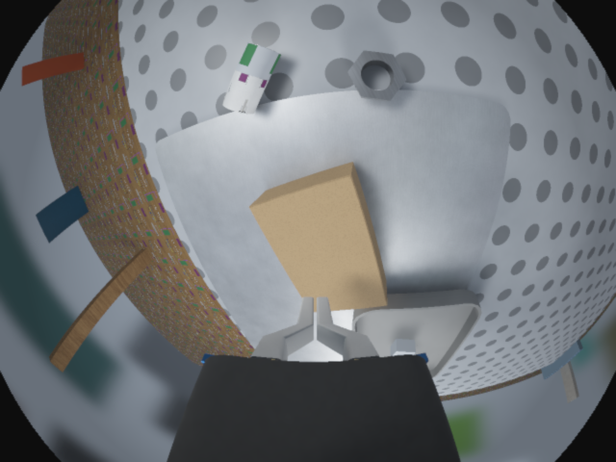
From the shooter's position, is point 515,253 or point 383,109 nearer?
point 383,109

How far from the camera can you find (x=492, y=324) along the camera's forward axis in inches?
8.39

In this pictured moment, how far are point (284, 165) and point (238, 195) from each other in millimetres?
59

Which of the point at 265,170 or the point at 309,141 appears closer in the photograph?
the point at 309,141

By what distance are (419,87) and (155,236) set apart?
1948 millimetres

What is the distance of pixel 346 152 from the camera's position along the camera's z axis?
14.8cm

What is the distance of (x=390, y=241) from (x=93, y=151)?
8.039 feet

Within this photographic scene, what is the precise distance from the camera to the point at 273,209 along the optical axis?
0.150 metres

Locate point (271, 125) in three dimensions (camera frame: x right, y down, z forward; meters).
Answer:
(-0.028, -0.083, 0.149)

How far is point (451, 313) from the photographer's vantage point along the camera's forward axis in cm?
21.0

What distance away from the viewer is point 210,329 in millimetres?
2249

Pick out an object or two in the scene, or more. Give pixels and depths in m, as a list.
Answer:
- tray (422,325): 0.233 m
- block (402,346): 0.247 m
- battery (250,78): 0.110 m
- box (325,238): 0.153 m
- nut (377,61): 0.096 m

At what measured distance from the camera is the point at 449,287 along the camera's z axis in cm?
19.3

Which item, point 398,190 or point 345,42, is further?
point 398,190

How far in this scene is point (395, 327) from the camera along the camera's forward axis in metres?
0.246

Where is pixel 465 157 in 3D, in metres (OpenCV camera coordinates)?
(0.121, -0.057, 0.123)

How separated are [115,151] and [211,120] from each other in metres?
1.804

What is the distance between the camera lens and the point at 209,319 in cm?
205.0
